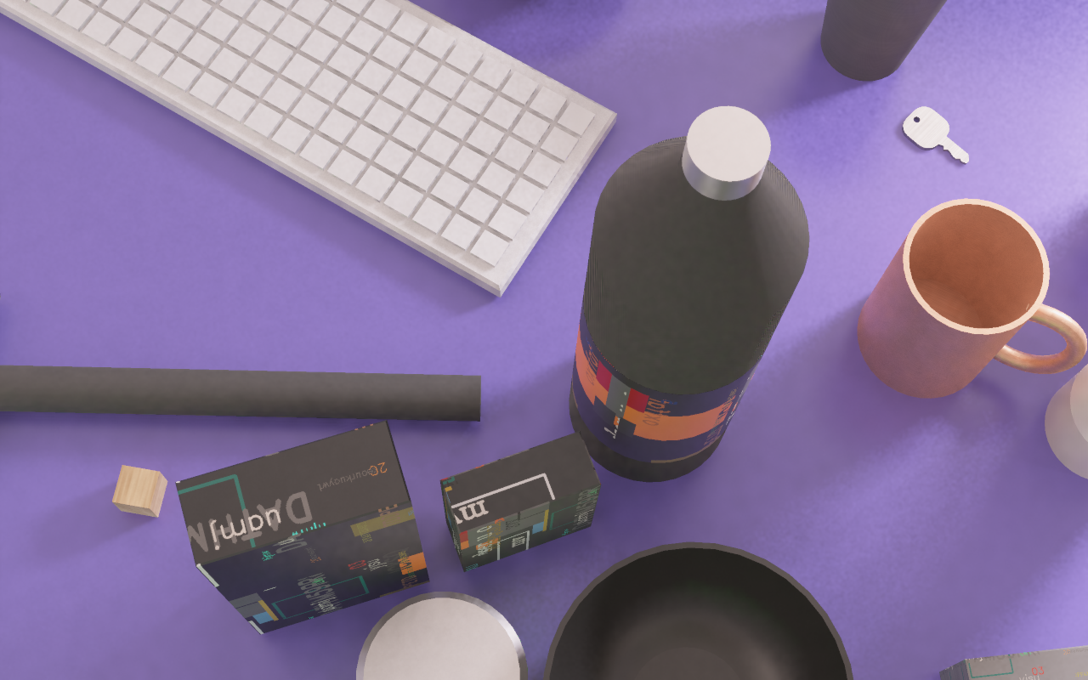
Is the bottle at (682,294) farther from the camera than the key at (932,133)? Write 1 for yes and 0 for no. 0
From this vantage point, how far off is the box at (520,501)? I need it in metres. 0.719 m
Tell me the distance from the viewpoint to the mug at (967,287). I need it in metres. 0.845 m
